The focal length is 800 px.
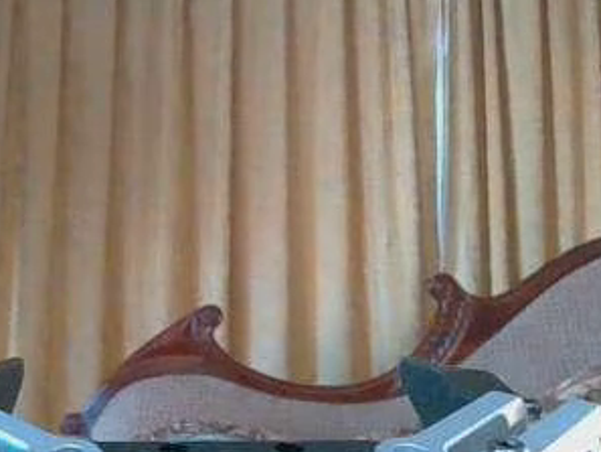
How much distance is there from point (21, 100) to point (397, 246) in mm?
1233

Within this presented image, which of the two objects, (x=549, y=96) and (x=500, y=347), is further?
(x=549, y=96)

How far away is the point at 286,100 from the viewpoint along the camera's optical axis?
246.4cm

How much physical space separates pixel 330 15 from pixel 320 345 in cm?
101.8

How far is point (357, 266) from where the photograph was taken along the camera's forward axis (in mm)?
2481

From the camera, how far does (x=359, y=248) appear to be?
248.1cm

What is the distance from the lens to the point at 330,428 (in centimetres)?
183.0

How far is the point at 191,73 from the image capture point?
95.81 inches

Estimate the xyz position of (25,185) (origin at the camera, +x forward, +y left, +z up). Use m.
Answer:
(2.361, 0.847, 0.124)

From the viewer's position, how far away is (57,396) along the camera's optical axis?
2358 millimetres

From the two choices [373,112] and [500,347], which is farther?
[373,112]

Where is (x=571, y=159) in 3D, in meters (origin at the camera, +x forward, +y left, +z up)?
(2.606, -0.822, 0.210)

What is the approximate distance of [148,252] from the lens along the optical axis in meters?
2.395

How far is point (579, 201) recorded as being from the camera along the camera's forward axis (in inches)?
102.56

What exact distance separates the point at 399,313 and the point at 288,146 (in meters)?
0.597

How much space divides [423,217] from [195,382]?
0.958m

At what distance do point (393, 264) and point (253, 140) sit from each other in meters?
0.558

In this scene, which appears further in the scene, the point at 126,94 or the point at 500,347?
the point at 126,94

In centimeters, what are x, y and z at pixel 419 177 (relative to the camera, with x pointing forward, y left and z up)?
(248.2, -34.9, 14.9)

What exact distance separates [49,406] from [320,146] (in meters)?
1.142

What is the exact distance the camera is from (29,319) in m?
2.356
